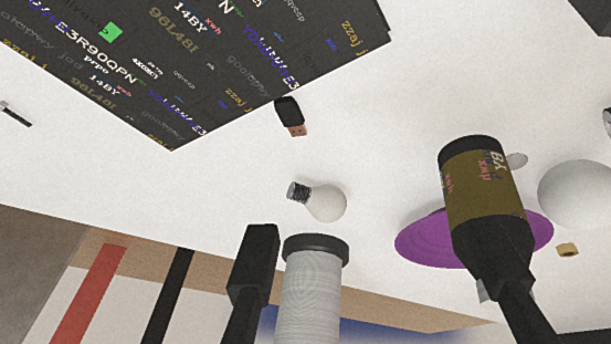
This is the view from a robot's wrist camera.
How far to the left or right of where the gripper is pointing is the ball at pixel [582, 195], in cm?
16.0 centimetres right.
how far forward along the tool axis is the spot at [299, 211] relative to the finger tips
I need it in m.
0.179 metres.
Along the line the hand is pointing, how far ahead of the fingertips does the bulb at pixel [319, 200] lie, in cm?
13.1 centimetres.
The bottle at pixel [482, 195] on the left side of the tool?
No.
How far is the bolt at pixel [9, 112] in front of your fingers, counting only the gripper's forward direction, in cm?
13.9 centimetres.
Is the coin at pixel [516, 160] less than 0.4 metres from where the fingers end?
Yes.
